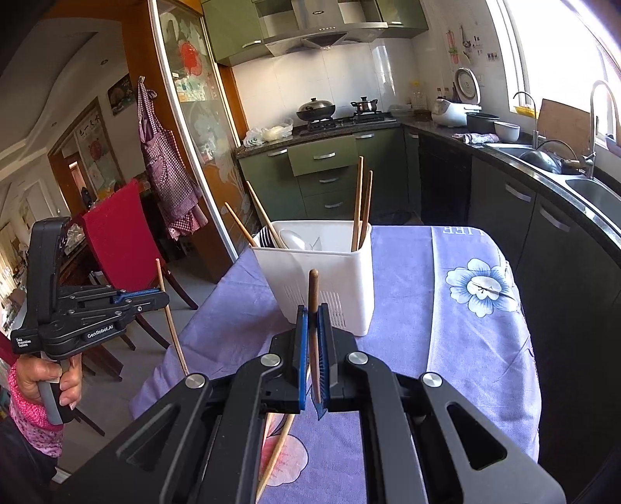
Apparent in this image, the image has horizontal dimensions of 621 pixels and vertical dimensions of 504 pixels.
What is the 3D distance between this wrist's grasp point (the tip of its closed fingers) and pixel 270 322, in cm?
28.2

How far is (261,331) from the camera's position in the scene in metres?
0.38

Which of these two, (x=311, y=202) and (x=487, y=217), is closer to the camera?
(x=487, y=217)

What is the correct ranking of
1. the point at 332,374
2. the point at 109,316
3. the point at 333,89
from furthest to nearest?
the point at 333,89 > the point at 109,316 > the point at 332,374

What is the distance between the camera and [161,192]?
114.5 centimetres

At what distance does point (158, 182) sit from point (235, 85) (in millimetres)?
1359

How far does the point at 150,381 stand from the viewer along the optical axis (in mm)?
320

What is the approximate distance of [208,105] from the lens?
1.32m

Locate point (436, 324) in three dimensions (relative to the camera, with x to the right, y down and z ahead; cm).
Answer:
(18.8, 10.1, 30.8)

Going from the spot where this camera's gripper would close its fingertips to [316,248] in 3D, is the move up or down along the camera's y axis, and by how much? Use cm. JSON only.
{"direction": "up", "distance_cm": 4.6}

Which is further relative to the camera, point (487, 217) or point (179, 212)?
point (179, 212)

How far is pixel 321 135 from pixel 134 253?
141.8 cm

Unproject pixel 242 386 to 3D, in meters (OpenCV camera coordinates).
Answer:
(-0.021, 0.041, 0.066)

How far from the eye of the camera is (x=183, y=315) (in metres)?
1.52

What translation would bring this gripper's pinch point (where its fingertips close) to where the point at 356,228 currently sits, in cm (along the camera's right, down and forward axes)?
(5.4, -6.9, 14.6)

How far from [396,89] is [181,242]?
2580 mm

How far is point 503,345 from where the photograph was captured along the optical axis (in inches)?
9.31

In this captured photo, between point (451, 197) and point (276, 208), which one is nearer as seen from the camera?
point (451, 197)

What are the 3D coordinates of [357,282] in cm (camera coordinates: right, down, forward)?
(5.3, 2.9, 25.8)

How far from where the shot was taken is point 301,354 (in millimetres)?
86

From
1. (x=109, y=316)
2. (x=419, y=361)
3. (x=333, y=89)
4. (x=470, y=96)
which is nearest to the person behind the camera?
(x=109, y=316)

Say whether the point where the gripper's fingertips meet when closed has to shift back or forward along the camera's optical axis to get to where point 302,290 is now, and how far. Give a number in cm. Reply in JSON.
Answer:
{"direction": "forward", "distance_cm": 17.5}

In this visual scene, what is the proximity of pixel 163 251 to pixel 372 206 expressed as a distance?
2186 millimetres

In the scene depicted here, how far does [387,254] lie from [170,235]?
1.41 m

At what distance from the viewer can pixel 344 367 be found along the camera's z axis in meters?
0.08

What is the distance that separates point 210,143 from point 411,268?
4.787 feet

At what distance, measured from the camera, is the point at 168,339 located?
1.35 metres
